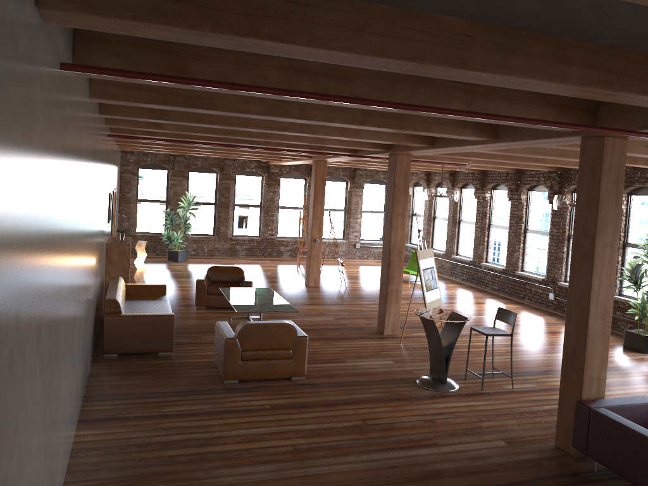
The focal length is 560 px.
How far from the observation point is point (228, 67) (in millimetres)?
4077

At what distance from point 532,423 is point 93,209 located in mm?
5464

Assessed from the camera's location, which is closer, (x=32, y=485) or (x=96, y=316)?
(x=32, y=485)

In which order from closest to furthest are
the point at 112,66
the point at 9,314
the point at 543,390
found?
the point at 9,314 < the point at 112,66 < the point at 543,390

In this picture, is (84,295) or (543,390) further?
(543,390)

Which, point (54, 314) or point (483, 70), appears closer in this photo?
point (483, 70)

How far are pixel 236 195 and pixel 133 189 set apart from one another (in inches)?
124

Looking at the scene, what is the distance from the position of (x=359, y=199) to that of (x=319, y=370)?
1208 cm

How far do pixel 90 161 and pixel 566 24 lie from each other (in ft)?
14.9

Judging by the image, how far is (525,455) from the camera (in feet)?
17.6

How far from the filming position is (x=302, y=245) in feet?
61.2

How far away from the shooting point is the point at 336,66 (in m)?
4.34

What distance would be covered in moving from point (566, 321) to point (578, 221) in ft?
3.30

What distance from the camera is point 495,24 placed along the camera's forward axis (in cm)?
307

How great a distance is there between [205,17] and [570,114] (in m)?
3.72

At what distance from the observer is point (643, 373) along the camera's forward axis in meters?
8.27

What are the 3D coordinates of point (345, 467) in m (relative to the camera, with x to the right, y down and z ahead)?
(0.19, 2.20, 4.93)

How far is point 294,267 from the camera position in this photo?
1683cm

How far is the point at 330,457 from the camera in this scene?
5.08 metres

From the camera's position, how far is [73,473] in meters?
4.55

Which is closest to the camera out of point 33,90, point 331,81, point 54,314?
point 33,90

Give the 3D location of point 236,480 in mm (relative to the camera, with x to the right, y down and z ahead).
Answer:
(-719, 2161, 4596)

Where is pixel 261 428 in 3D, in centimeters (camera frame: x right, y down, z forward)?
(-63, 211, 560)
